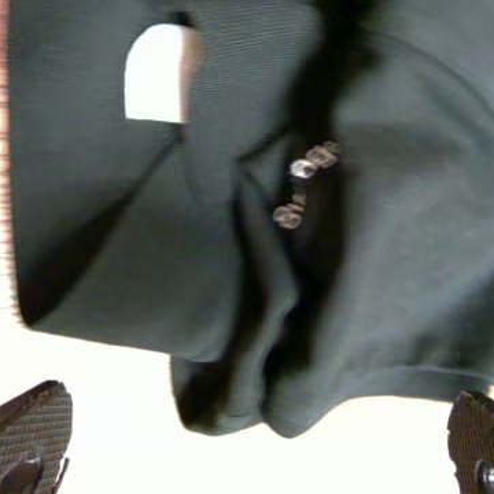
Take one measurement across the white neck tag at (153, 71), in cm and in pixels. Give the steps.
True size ~ 2.2 cm
Endpoints: (127, 69), (192, 75)
Size in the image = sqrt((192 - 127)**2 + (75 - 69)**2) = 65 px
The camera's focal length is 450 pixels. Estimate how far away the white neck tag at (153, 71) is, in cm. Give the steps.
Depth = focal length * true size / size in the image = 450 * 2.2 / 65 = 15.2 cm
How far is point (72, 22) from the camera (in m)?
0.14
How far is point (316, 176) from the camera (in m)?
0.17
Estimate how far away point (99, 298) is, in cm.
16.2
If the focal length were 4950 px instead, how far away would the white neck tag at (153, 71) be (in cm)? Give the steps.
Depth = focal length * true size / size in the image = 4950 * 2.2 / 65 = 167.5 cm
